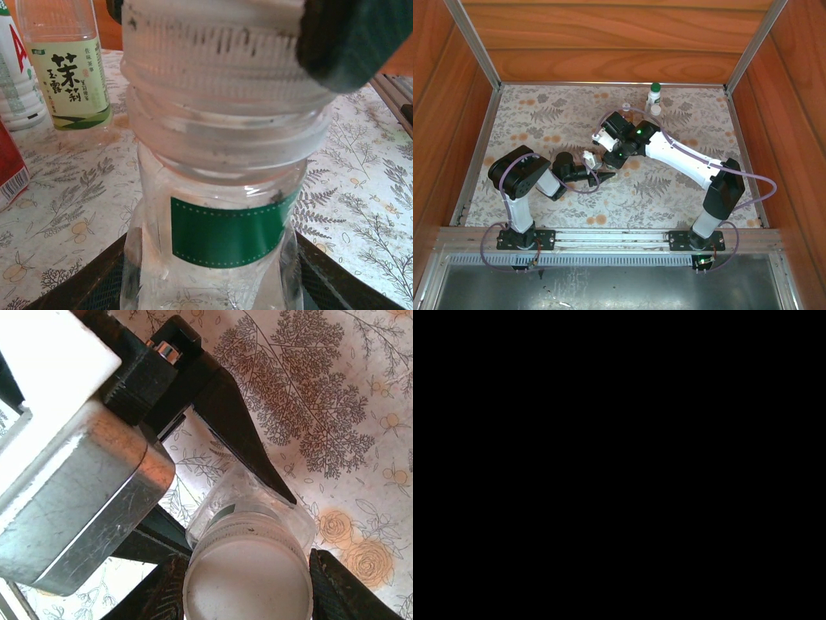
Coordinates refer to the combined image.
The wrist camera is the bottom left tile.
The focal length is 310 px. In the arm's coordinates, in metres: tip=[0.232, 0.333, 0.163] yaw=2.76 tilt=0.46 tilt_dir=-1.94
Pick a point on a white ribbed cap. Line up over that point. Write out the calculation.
White ribbed cap: pixel (246, 592)
Spot straight below the gripper: (245, 567)
Offset right in the picture ≈ 0.000 m
Offset up in the picture ≈ -0.003 m
Picture right, in the arm's axes = (cos(yaw), sin(yaw)) = (cos(2.76), sin(2.76)) = (-0.928, 0.372)
Picture up, in the arm's axes = (-sin(yaw), cos(yaw)) = (-0.372, -0.928)
Move = offset right × picture right + offset up × picture up = 0.000 × (-0.928, 0.372) + (-0.003) × (-0.372, -0.928) = (0.001, 0.003) m
Target = tip + move = (0.232, 0.333) + (0.001, 0.003) = (0.233, 0.336) m
Length of the move = √(0.001² + 0.003²) = 0.003 m
Lined up already (within 0.02 m)? 0.003 < 0.02, so yes
